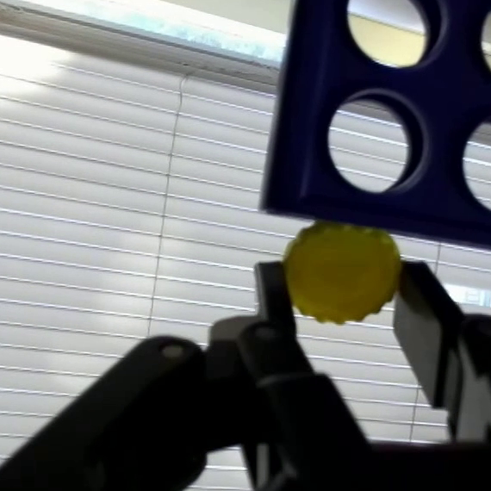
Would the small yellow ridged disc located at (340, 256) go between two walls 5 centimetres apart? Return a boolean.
True
